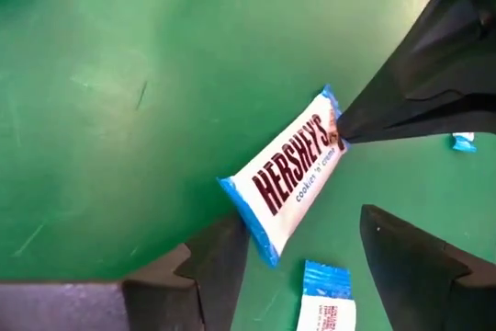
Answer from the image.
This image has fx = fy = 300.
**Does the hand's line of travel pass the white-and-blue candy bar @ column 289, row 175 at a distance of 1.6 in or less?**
yes

